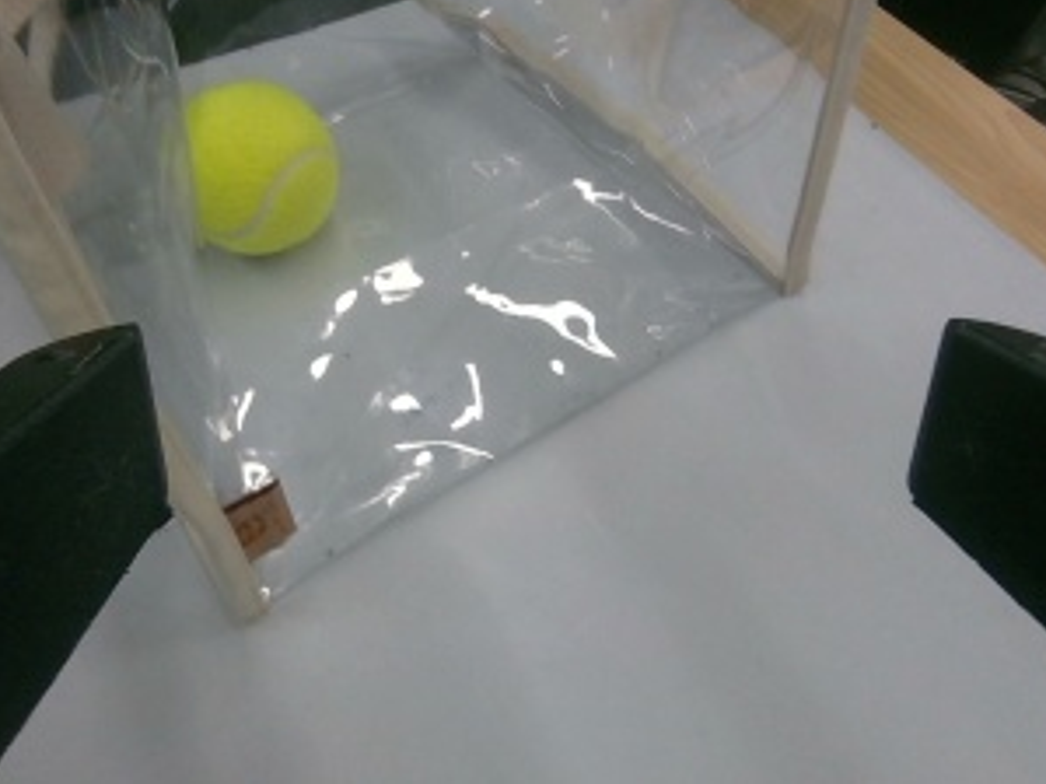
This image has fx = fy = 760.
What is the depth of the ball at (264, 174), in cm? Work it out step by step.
Physical size ≈ 6.5 cm
Opposite edges: (256, 81), (272, 252)
Size in the image = √((272 − 256)² + (252 − 81)²) = 172 px
Distance = focal length × physical size / size in the image = 760 × 6.5 / 172 = 28.7 cm
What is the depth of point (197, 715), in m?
0.229
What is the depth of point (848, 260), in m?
0.323
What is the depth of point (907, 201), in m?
0.341
